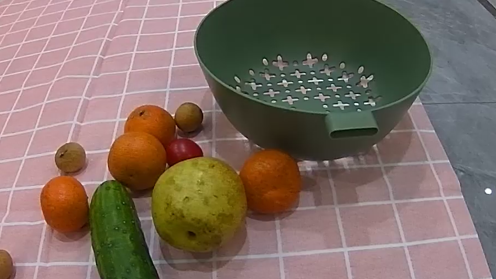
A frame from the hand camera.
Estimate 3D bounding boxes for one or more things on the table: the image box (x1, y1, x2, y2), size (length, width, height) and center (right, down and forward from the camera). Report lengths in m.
- yellow-green round fruit: [151, 157, 247, 253]; [0.060, 0.048, 0.062]; [-0.031, 0.053, 0.271] m
- orange fruit: [40, 176, 89, 233]; [0.036, 0.032, 0.039]; [-0.137, 0.052, 0.293] m

